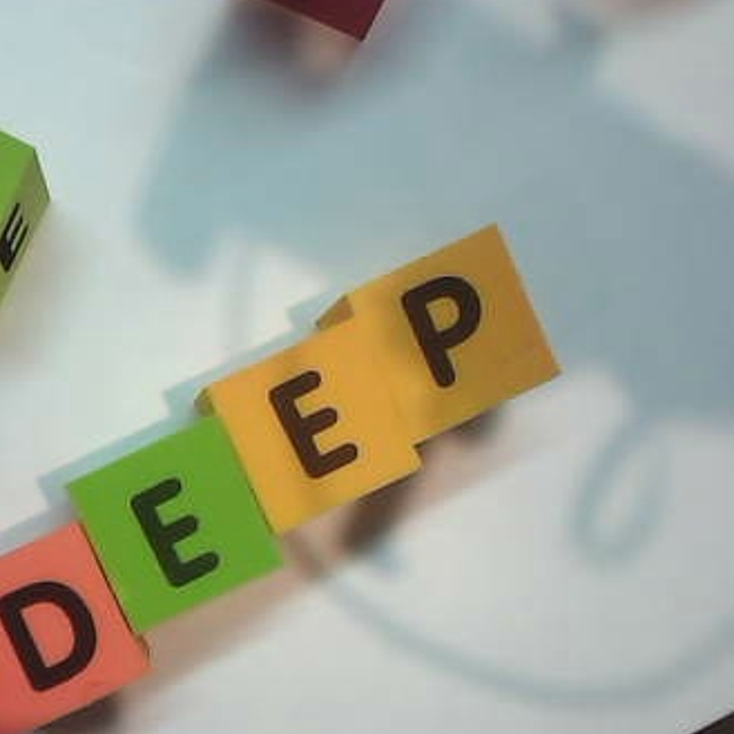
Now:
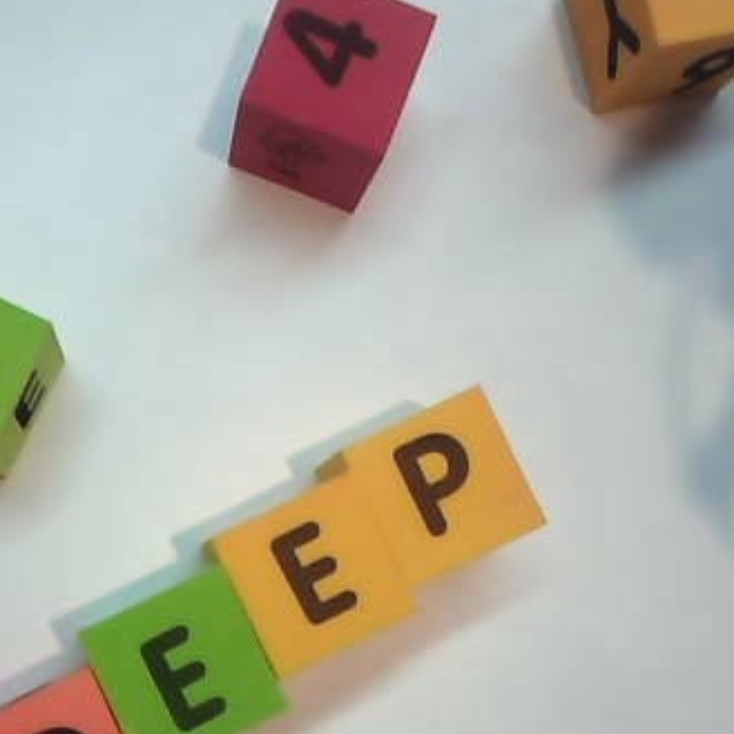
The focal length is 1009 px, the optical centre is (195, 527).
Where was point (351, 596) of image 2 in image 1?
[352, 450]
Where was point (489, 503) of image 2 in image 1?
[501, 351]
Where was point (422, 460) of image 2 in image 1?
[432, 306]
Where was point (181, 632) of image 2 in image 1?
[174, 485]
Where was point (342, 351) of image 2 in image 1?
[347, 193]
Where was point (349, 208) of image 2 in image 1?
[359, 35]
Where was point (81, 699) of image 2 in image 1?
[69, 553]
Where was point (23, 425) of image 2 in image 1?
[6, 265]
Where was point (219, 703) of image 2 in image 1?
[212, 559]
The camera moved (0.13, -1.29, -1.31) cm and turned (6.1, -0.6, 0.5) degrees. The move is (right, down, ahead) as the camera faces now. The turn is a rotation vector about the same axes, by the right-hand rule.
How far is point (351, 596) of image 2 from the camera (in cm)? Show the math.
In image 1: (352, 450)
Lens distortion: small
With the camera's turn undone = (352, 450) rotated by (-6.1, 0.6, -0.5) degrees = (362, 556)
Disparity in y = 556 - 596 = -40 px
Pixels from centre = 556 - 527 = 29 px
Depth = (focal length × move down - pixels from centre × move ahead) / disparity = (1009 × (-1.29) - 29 × (-1.31)) / (-40) = (-1301.61 - (-37.99)) / (-40) = -1263.62 / (-40) = 31.6 cm
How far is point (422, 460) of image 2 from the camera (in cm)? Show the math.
In image 1: (432, 306)
Lens distortion: small
With the camera's turn undone = (432, 306) rotated by (-6.1, 0.6, -0.5) degrees = (437, 414)
Disparity in y = 414 - 460 = -46 px
Pixels from centre = 414 - 527 = -113 px
Depth = (focal length × move down - pixels from centre × move ahead) / disparity = (1009 × (-1.29) - (-113) × (-1.31)) / (-46) = (-1301.61 - 148.03) / (-46) = -1449.64 / (-46) = 31.5 cm
